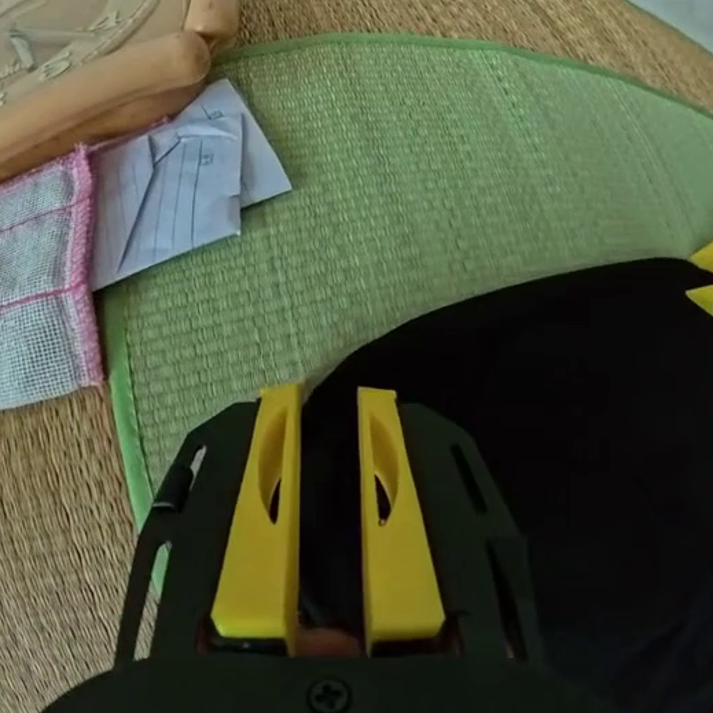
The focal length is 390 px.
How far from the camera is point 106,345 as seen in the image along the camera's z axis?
0.233 metres

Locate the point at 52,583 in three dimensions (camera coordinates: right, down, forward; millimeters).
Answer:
(-218, 156, 189)

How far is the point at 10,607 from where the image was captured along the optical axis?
0.174m

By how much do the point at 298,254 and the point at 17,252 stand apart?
215mm

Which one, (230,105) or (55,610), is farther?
(230,105)

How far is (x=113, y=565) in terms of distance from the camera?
202 mm

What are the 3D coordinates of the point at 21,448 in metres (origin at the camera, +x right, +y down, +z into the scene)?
(-0.241, 0.059, 0.206)

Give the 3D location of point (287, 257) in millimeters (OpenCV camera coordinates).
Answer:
(-48, -71, 268)

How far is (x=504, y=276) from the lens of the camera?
296mm

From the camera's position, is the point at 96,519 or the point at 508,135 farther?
the point at 508,135

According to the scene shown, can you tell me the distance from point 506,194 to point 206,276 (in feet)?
0.847

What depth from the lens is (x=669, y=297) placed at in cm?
30.7

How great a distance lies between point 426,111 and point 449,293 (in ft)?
0.605

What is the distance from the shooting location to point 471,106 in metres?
0.334

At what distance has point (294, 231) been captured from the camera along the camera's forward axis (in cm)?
27.3

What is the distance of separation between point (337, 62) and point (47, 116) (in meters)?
0.259

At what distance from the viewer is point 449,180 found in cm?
30.7

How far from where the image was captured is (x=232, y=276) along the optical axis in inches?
10.16

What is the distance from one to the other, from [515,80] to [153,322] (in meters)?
0.447

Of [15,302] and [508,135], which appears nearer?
[15,302]

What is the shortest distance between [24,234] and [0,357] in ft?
0.316
